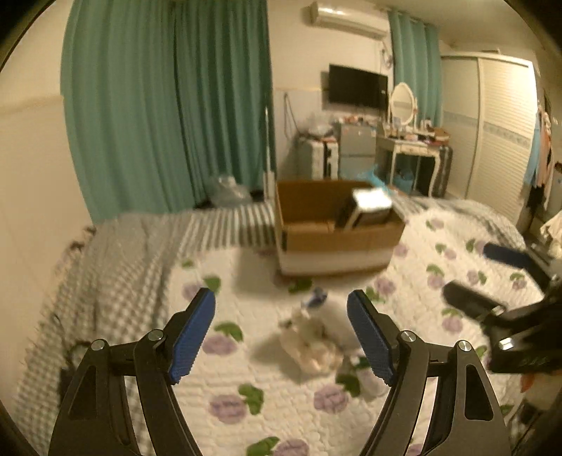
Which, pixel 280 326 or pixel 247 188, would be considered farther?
pixel 247 188

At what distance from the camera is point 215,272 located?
37.0 cm

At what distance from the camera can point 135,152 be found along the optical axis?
94.6cm

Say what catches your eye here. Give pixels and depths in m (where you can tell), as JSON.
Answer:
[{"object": "grey checked blanket", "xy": [116, 266], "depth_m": 0.338}, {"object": "wall television", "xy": [358, 85], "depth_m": 1.717}, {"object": "floral quilt", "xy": [246, 397], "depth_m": 0.212}, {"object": "oval mirror", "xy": [403, 104]}, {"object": "white wardrobe", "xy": [498, 130]}, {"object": "brown cardboard box", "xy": [337, 228]}]

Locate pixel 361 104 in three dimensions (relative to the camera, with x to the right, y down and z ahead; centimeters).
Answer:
(86.5, -137.0, 183.8)

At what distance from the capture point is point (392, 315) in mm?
307

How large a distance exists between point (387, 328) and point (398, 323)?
282mm

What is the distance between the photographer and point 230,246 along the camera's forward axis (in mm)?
424

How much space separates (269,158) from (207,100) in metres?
0.88

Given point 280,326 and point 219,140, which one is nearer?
point 280,326

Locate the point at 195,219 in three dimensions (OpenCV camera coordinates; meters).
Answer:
(-0.222, -0.046, 0.551)

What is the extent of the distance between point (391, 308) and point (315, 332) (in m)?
0.16

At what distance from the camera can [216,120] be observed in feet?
6.02

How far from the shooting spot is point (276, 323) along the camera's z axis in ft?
1.02

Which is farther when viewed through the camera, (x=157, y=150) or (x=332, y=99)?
(x=332, y=99)

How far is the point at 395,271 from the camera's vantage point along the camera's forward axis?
38.1 centimetres

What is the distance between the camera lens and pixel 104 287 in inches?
10.82

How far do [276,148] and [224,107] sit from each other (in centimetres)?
67.9
